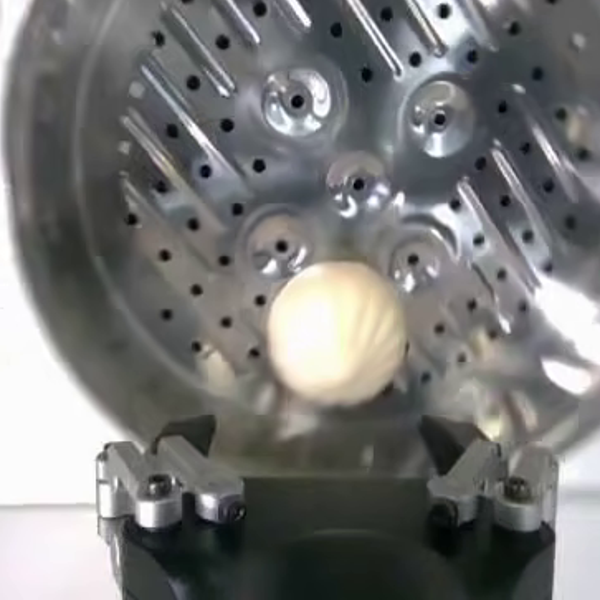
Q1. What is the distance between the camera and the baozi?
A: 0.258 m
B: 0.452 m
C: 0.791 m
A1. A

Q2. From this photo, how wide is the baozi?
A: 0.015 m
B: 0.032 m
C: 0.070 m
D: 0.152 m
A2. C

